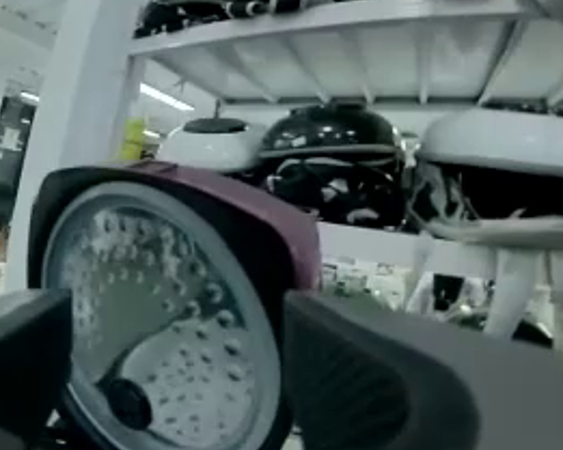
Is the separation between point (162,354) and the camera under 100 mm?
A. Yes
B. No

B

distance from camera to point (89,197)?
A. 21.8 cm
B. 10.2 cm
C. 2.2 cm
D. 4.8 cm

A

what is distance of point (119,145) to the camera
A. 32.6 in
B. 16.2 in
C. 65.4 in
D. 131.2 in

A

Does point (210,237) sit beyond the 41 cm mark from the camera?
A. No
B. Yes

A

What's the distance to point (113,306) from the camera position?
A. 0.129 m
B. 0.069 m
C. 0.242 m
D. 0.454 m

C

